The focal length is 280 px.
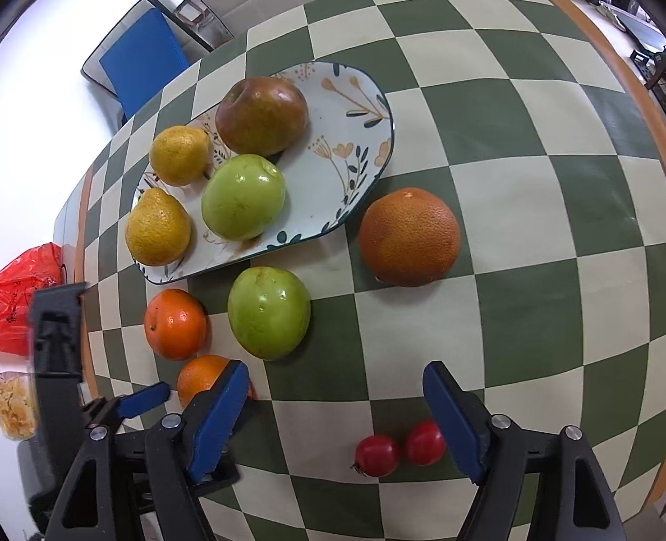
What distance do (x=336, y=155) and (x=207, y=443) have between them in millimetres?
185

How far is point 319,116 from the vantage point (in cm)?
19.5

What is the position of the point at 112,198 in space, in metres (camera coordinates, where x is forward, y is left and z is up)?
(0.321, 0.341, 0.120)

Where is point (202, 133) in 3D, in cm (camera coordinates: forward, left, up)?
(20.7, 11.5, 12.4)

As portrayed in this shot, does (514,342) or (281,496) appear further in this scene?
(281,496)

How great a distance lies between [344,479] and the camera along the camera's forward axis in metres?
0.176

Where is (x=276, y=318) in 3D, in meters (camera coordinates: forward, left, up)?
(0.154, 0.032, -0.027)

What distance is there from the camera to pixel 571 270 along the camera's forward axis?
135 millimetres

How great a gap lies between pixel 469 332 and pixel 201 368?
0.618 ft

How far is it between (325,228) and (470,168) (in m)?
0.107

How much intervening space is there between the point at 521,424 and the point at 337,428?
0.136 meters

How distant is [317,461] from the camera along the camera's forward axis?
184 mm

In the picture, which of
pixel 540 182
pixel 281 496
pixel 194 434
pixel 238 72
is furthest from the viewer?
pixel 238 72

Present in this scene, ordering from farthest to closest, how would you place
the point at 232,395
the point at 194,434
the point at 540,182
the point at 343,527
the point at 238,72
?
the point at 238,72 > the point at 343,527 > the point at 540,182 > the point at 232,395 > the point at 194,434

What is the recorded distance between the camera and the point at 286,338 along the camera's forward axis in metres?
0.159

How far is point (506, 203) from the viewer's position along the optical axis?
15.4 centimetres

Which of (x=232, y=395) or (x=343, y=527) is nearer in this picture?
(x=232, y=395)

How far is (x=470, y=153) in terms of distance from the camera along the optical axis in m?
0.164

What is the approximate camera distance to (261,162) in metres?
0.164

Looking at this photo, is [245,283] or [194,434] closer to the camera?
[194,434]

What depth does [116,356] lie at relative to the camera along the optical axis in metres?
0.293

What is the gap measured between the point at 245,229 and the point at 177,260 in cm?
10.8

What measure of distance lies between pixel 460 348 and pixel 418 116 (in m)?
0.166
